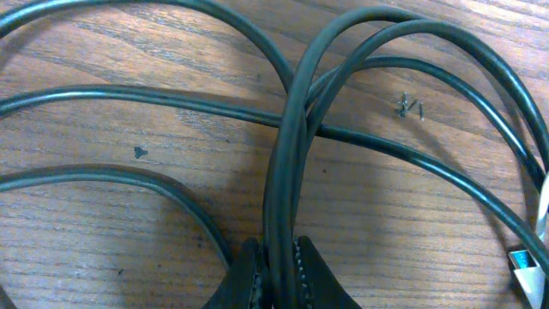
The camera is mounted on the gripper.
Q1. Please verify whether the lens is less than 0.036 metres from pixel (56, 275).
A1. nope

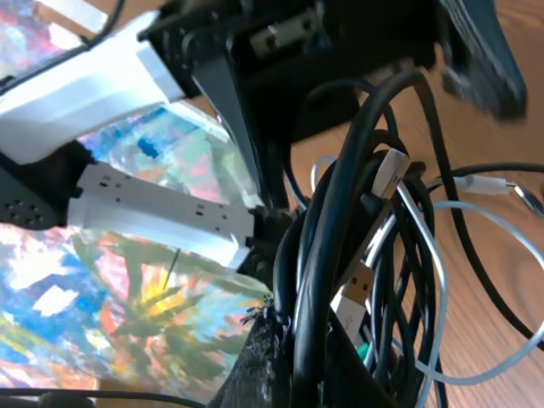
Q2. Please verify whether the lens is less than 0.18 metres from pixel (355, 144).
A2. yep

